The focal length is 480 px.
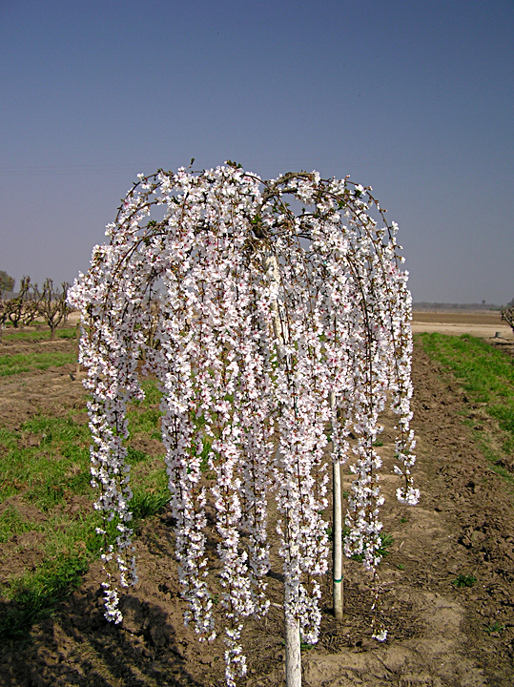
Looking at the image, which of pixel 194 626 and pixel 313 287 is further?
pixel 313 287

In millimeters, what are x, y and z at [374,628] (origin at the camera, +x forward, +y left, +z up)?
(4258, -1042, -2530)

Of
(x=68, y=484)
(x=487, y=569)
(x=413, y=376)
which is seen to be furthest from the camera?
(x=413, y=376)

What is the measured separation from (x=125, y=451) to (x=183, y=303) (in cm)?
112

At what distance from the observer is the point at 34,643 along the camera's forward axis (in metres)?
3.94

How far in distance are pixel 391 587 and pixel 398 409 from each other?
112 inches

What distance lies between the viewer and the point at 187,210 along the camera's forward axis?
2477 millimetres

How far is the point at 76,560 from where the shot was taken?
496 centimetres

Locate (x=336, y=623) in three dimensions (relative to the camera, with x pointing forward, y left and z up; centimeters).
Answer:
(437, -72, -255)

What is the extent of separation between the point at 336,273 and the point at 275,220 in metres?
0.48

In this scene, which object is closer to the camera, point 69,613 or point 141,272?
point 141,272

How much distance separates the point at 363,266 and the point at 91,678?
12.2ft

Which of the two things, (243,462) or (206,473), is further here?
(206,473)

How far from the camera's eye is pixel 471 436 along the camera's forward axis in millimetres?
10188

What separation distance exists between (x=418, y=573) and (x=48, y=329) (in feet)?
118

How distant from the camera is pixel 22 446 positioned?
8.35 meters

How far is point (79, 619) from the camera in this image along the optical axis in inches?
168

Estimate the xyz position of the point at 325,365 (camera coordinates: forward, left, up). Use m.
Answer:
(3.04, -0.43, -0.14)

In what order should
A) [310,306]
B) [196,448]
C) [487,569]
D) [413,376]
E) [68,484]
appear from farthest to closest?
[413,376]
[68,484]
[487,569]
[310,306]
[196,448]

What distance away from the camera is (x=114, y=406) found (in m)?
2.82

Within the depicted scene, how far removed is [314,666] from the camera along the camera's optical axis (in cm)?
389

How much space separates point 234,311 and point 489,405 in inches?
466

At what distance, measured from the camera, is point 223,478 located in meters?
2.36
